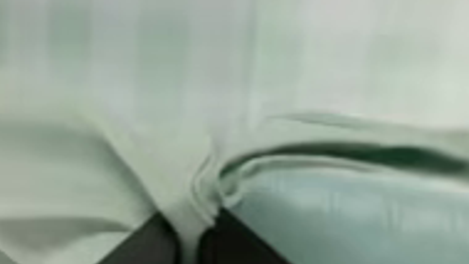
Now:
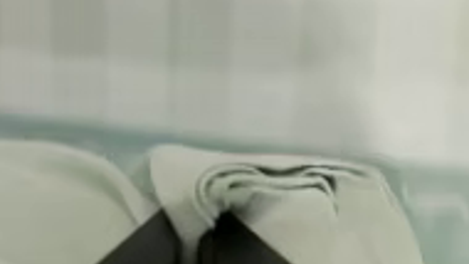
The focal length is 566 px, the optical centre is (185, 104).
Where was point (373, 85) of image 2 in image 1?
[434, 109]
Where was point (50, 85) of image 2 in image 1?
[131, 93]
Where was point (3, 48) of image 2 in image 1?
[91, 58]
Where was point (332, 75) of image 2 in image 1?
[394, 98]
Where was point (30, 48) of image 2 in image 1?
[116, 59]
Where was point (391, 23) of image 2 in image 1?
[454, 53]
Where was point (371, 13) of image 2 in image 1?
[435, 43]
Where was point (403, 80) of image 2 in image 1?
[463, 106]
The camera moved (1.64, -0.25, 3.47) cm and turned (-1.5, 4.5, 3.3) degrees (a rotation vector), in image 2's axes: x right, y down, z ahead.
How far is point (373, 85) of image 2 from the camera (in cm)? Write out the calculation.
Same point in image 1: (434, 109)
Lens distortion: small
Without the rotation = (434, 109) rotated by (1.5, -4.5, -3.3) degrees = (382, 82)
Disparity in x = 382 - 373 = 9 px, too small to triangulate
Estimated depth ≈ 30.1 cm
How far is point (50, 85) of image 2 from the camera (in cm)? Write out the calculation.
Same point in image 1: (131, 93)
Lens distortion: small
Without the rotation = (131, 93) rotated by (1.5, -4.5, -3.3) degrees = (85, 82)
Disparity in x = 85 - 50 = 35 px
Pixels from centre = 85 - 185 = -100 px
Depth = (focal length · move right - pixels from centre · move ahead) / disparity = (566 · 1.64 - (-100) · 3.47) / 35 = (928.24 - (-347)) / 35 = 1275.24 / 35 = 36.4 cm
